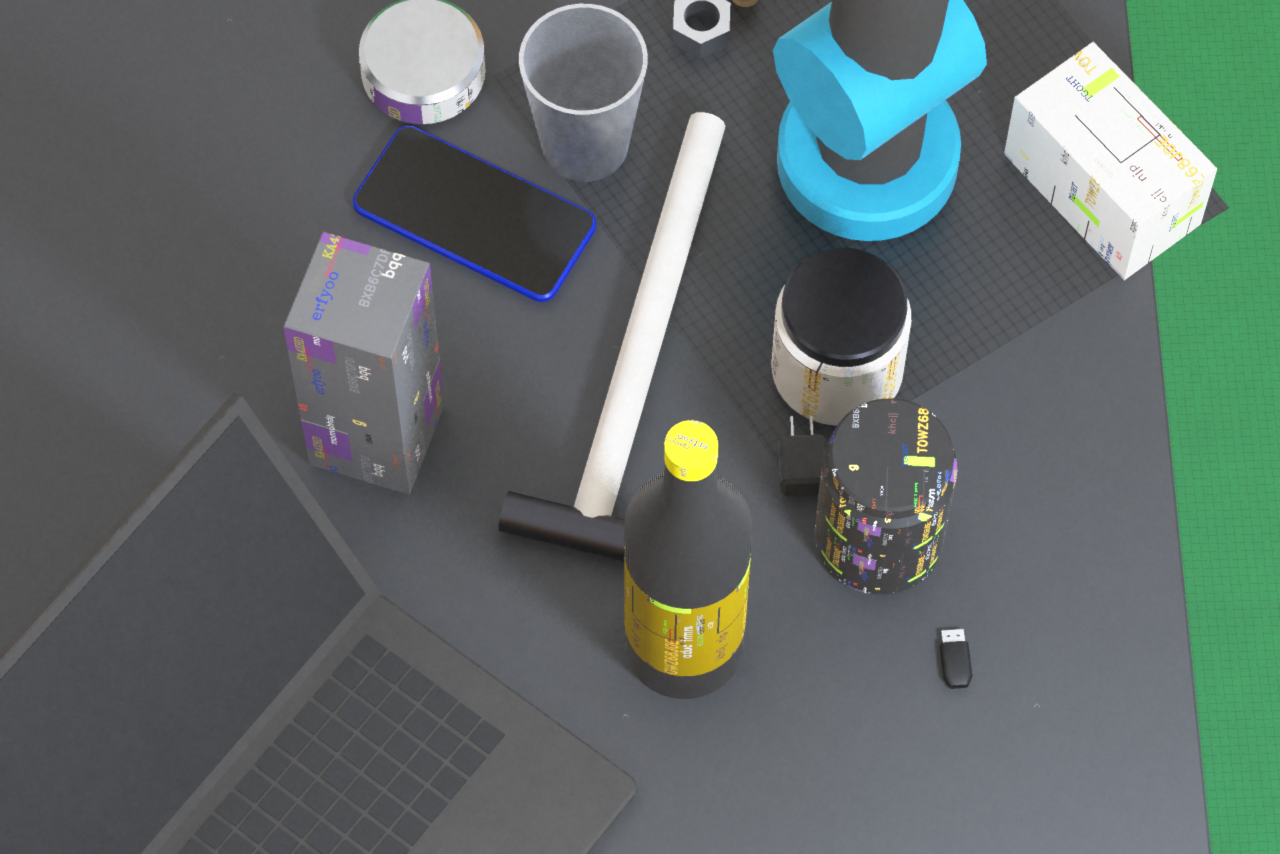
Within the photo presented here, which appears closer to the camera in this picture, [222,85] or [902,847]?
[902,847]

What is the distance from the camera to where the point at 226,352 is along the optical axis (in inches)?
95.16

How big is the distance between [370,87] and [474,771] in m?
0.49

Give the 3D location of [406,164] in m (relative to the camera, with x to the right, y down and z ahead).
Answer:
(-0.158, -0.177, 2.469)

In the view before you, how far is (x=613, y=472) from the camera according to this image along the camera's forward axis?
7.725 ft

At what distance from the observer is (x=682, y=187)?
8.011ft

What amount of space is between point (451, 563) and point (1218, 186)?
1.37 meters

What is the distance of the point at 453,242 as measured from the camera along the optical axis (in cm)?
244.3

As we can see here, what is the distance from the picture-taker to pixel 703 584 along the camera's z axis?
7.042 ft

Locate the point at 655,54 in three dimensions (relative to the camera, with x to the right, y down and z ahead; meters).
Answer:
(0.011, -0.257, 2.515)

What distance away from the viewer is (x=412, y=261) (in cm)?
221.9

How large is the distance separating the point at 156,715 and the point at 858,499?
0.45 meters

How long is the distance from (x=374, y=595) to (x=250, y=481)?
0.472 ft

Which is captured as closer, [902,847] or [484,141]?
[902,847]

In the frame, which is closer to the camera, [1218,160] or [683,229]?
[683,229]

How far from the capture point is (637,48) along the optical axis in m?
2.40

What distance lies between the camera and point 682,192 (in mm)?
2440

